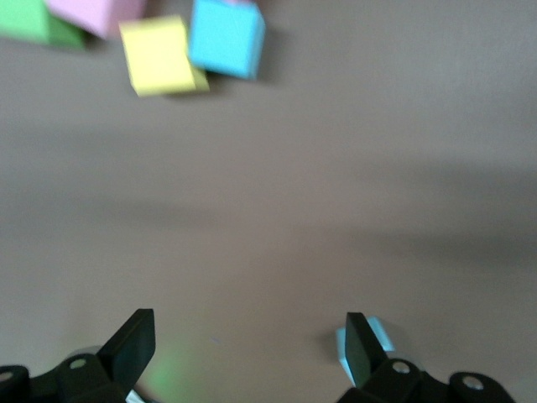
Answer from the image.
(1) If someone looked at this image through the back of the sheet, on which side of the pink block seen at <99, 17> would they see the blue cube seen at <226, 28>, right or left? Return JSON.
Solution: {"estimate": "left"}
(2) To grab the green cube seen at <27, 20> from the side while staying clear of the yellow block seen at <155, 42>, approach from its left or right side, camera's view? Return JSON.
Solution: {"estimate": "left"}
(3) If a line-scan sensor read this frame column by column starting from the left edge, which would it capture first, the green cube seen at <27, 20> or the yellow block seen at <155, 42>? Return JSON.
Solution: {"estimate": "the green cube"}
